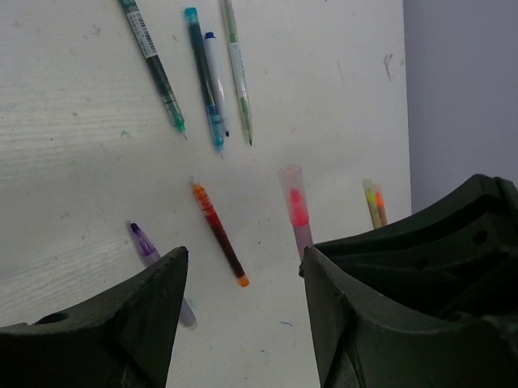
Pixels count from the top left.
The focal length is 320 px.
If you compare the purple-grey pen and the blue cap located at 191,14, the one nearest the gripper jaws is the purple-grey pen.
